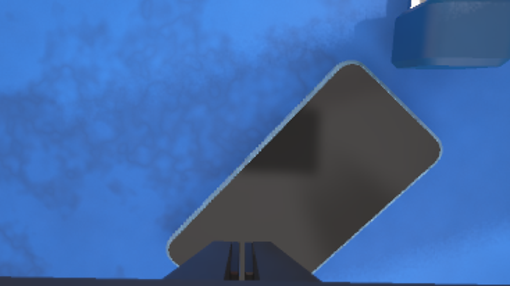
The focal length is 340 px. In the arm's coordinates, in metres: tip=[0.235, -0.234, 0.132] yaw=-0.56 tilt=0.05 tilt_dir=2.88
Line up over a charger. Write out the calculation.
Charger: pixel (455, 25)
Spot straight below the gripper: (250, 188)
Error right in the picture ≈ 0.079 m
Error up in the picture ≈ 0.079 m
Picture right, in the arm's axes = (cos(yaw), sin(yaw)) = (cos(-0.56), sin(-0.56)) = (0.847, -0.531)
Picture up, in the arm's axes = (-sin(yaw), cos(yaw)) = (0.531, 0.847)
Move = error right × picture right + error up × picture up = 0.079 × (0.847, -0.531) + 0.079 × (0.531, 0.847) = (0.109, 0.025) m
Goal = tip + move = (0.235, -0.234) + (0.109, 0.025) = (0.344, -0.209) m
Length of the move = √(0.109² + 0.025²) = 0.112 m
Lined up already (within 0.02 m)? 0.112 ≥ 0.02, so no
